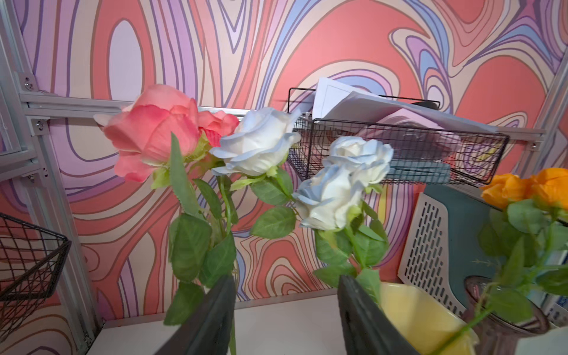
If I want the jaws centered on the large white rose @ [251, 151] vertically in the wrist view, how far up or down do I go?
up by 3.1cm

How far to the left or right of where the gripper is pointing is the large white rose @ [251, 151]?
left by 2.7cm

Compute the distance along the gripper's forward axis from the finger tips to the large white rose @ [251, 151].
9.2cm

